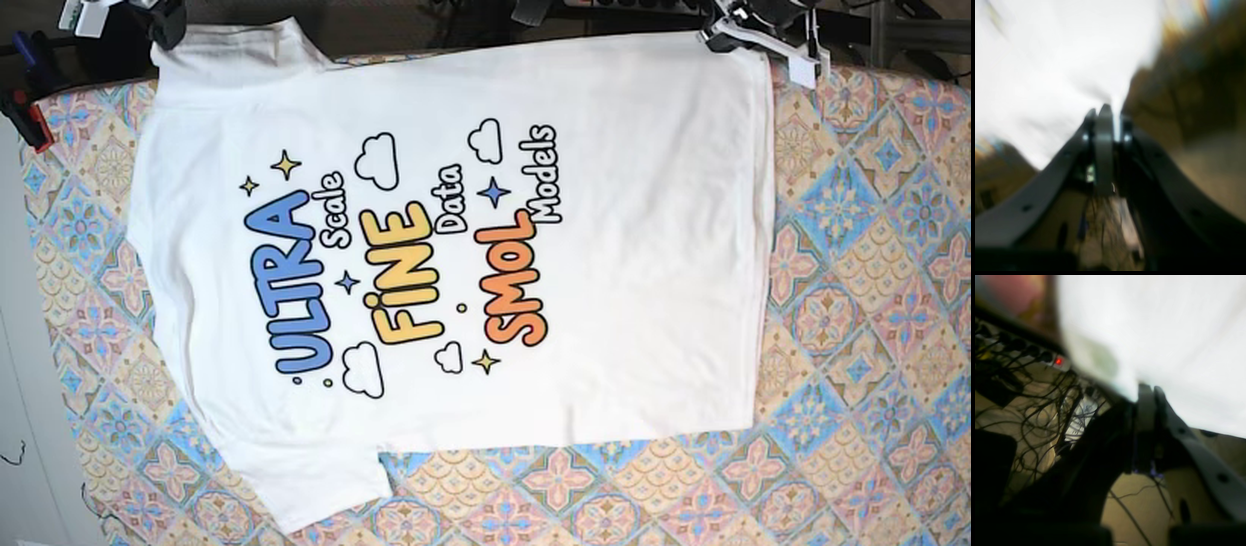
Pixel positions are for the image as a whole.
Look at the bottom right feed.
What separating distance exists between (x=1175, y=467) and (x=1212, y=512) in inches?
1.15

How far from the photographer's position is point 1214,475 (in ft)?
0.196

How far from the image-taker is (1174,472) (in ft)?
0.277

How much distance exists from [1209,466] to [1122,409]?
51 mm

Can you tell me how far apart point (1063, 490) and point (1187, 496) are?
0.043 metres

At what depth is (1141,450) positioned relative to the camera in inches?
3.74

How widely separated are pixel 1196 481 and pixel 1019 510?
0.168 ft

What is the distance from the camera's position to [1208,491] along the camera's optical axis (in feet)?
0.182

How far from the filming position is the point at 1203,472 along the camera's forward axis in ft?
0.198

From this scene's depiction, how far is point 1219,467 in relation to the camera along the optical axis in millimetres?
63

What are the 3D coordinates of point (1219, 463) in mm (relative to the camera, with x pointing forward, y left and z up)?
(65, -37, -18)

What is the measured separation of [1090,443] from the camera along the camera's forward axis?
81 millimetres

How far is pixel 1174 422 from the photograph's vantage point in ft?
0.289

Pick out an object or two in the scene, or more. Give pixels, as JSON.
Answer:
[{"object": "white cloth", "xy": [1238, 350]}]

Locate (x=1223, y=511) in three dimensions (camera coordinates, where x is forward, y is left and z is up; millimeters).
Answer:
(49, -29, -26)
